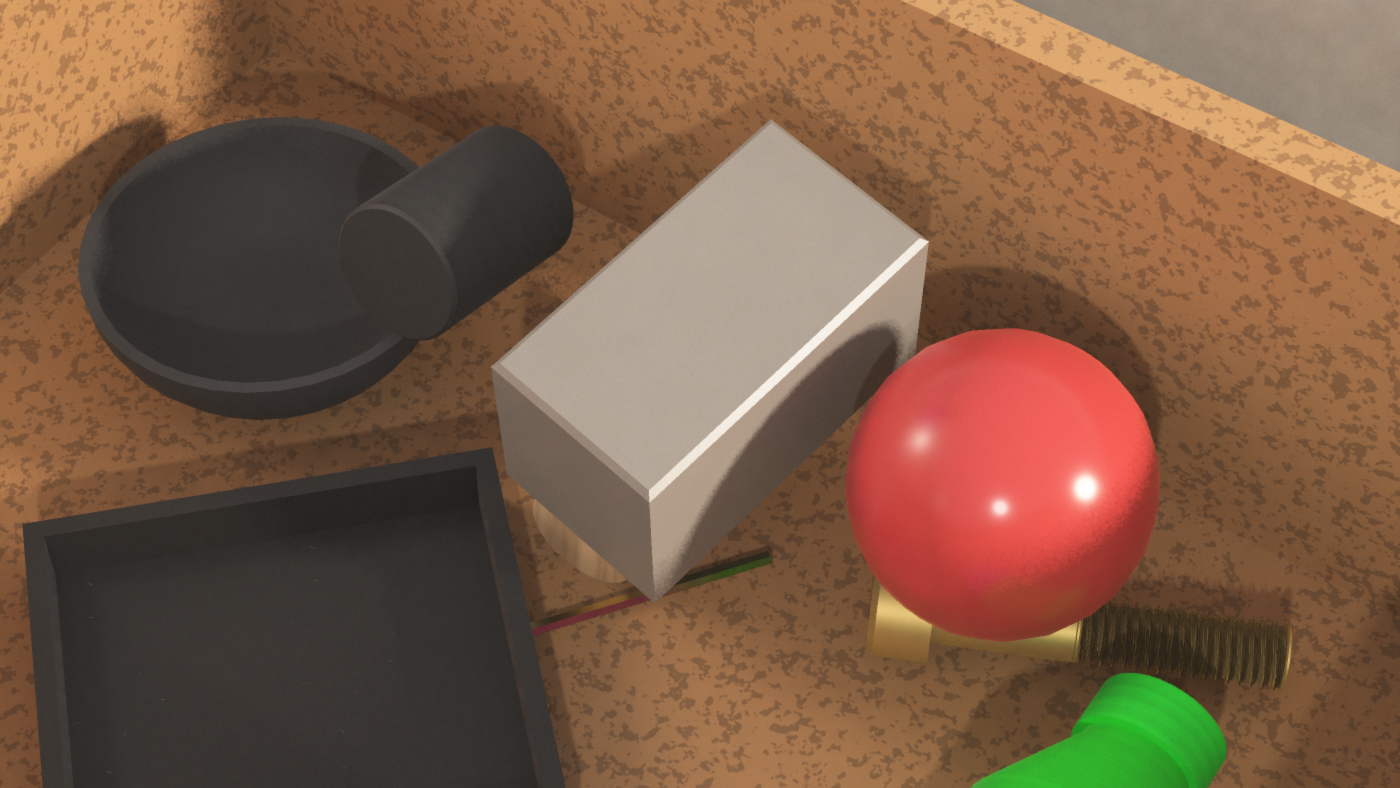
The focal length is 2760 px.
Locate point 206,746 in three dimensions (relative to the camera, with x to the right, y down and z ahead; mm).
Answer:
(-108, 77, 605)

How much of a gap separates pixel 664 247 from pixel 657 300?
1.3 cm

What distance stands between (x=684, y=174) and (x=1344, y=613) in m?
0.19

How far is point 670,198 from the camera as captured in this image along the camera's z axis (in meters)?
0.69

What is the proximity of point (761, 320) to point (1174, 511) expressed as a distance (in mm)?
131

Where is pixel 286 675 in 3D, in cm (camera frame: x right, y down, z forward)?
(-9.2, 6.3, 61.7)

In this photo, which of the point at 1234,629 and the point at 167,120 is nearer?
the point at 1234,629

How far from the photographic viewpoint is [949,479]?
22.05 inches

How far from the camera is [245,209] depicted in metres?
0.70

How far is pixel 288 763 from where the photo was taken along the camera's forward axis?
0.60 meters

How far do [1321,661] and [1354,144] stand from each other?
0.801 ft

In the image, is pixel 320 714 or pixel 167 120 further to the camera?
pixel 167 120

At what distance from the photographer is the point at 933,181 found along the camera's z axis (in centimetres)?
63.0

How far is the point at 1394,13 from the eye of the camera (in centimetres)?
78.3

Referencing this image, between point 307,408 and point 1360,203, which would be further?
point 307,408

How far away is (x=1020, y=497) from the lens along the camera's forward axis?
1.828 feet

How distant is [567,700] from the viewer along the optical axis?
2.037 feet

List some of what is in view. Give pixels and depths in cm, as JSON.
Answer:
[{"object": "ball", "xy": [1002, 484], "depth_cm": 55.7}, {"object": "bowl", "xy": [242, 268], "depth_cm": 69.7}]
